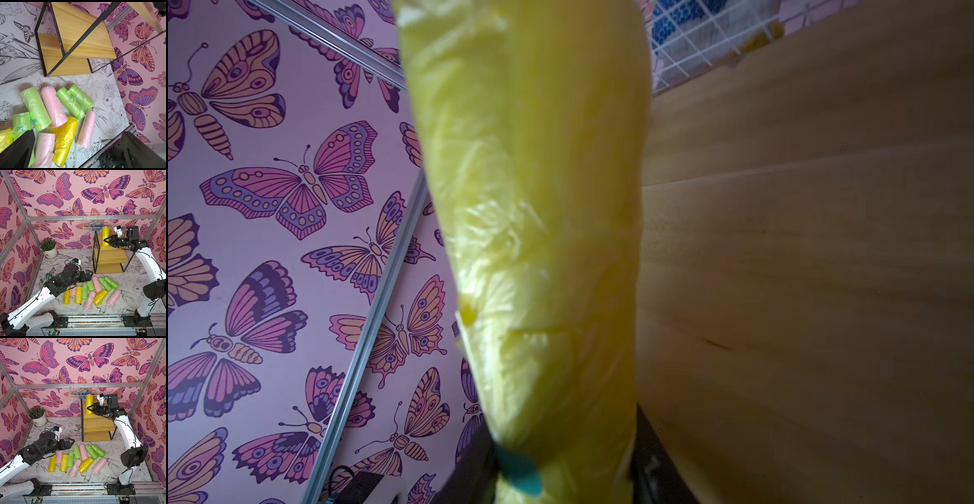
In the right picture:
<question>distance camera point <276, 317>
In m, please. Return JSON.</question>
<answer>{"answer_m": 0.572}</answer>
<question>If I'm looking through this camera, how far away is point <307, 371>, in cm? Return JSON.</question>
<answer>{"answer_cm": 60.4}</answer>
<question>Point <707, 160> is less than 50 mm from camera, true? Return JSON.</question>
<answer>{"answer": false}</answer>
